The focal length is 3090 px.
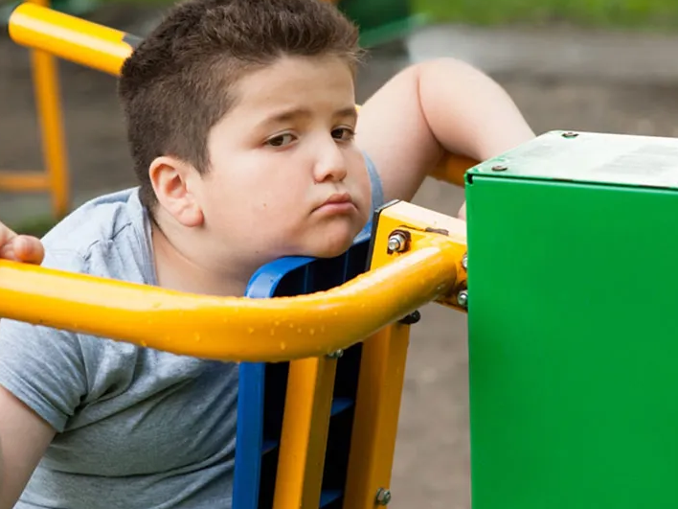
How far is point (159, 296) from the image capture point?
2196 mm

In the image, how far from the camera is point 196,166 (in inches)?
116

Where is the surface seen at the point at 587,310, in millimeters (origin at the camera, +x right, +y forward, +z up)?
(184, 2289, -41)

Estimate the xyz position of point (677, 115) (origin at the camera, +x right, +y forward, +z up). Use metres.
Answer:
(1.15, 10.45, 0.47)

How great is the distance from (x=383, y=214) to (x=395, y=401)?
0.32m

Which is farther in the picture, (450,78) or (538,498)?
(450,78)

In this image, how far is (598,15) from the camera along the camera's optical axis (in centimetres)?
1353

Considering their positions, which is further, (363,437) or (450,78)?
(450,78)

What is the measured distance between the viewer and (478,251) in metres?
2.36

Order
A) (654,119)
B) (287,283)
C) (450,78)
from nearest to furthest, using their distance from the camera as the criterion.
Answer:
(287,283), (450,78), (654,119)

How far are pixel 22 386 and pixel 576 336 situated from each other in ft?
2.24

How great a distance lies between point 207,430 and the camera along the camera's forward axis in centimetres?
304

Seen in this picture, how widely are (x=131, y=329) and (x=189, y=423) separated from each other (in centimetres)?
83

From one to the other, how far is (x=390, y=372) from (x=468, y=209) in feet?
1.92

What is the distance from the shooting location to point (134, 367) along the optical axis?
9.64 feet

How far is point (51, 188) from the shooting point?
29.0ft

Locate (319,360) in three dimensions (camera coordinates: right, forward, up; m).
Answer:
(-0.02, 2.65, -0.09)

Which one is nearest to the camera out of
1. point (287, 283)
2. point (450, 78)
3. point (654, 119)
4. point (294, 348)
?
point (294, 348)

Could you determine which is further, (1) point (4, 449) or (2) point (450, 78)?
(2) point (450, 78)

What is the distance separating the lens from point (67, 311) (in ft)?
7.28

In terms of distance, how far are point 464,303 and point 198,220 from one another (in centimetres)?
53

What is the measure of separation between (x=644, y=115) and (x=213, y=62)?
25.0ft

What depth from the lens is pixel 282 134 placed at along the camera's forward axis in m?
2.81
